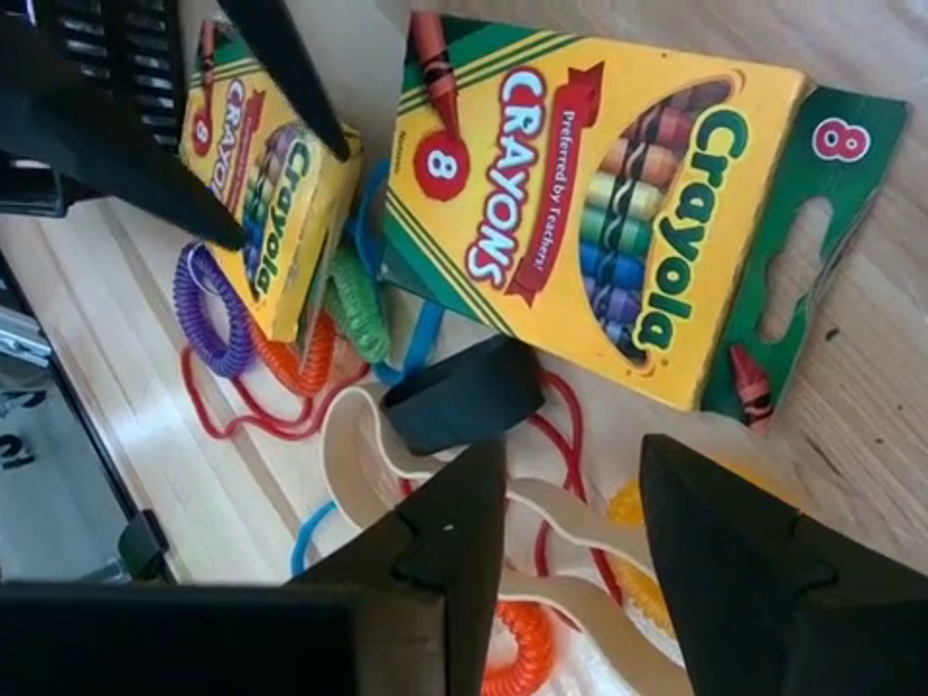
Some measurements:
Q: How wide is the crayon box seen at (588, 221), for grasping purposes? Reply in plain English.
A: To fit around the crayon box seen at (588, 221), the fingers should spread 6.8 cm.
Q: Longest visible extent of the crayon box seen at (588, 221)? Reply in plain English.
A: Along its longest axis, the crayon box seen at (588, 221) measures 11.1 cm.
Q: distance camera the orange coil seen at (528, 631)
Reply in plain English.
A: The photo places the orange coil seen at (528, 631) at a depth of 18.5 cm.
Q: Looking at this photo, is the purple coil seen at (225, 354) or the crayon box seen at (588, 221) farther from where the picture was taken? Reply in plain English.
A: Seen from the camera, of the purple coil seen at (225, 354) and the crayon box seen at (588, 221) the further one is the purple coil.
